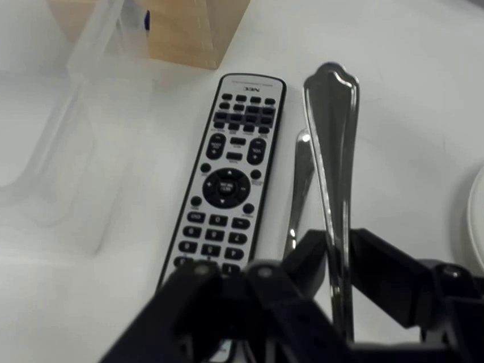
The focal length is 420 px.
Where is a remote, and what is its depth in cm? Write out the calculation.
Location: (218, 220)
Edge pixels: (192, 175), (264, 197)
Size in pixels = √((264 - 192)² + (197 - 175)²) = 75 px
True size ≈ 4.8 cm
Depth = focal length · true size / size in pixels = 420 · 4.8 / 75 = 26.9 cm
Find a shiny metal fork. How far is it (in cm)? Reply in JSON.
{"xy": [331, 84], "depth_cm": 15.4}
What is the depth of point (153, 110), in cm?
31.4
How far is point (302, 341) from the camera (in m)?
0.084
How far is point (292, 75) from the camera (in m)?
0.330
